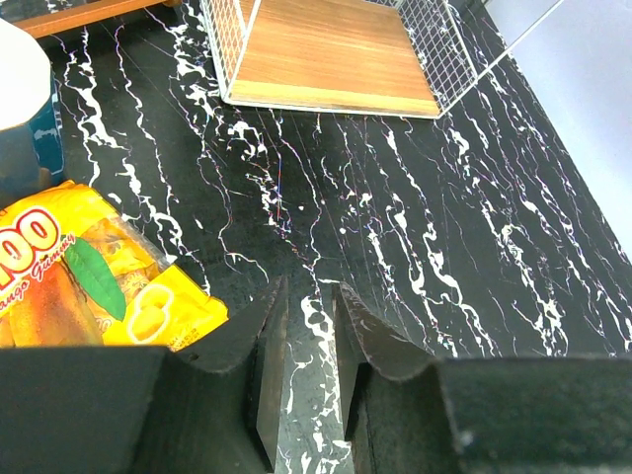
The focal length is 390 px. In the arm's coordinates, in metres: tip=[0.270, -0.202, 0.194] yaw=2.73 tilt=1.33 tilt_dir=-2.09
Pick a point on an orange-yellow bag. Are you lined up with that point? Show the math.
Orange-yellow bag: pixel (94, 286)
Going straight down, the gripper lands at: (216, 356)
Offset right in the picture ≈ -0.087 m
Offset up in the picture ≈ 0.023 m
Picture right, in the arm's axes = (cos(yaw), sin(yaw)) = (cos(2.73), sin(2.73)) = (-0.916, 0.400)
Picture up, in the arm's axes = (-sin(yaw), cos(yaw)) = (-0.400, -0.916)
Move = offset right * picture right + offset up * picture up = -0.087 * (-0.916, 0.400) + 0.023 * (-0.400, -0.916) = (0.070, -0.056) m
New position = tip + move = (0.270, -0.202) + (0.070, -0.056) = (0.340, -0.258) m
Length of the move = sqrt(0.070^2 + (-0.056)^2) = 0.090 m
Lined up (within 0.02 m)? 0.090 >= 0.02, so no
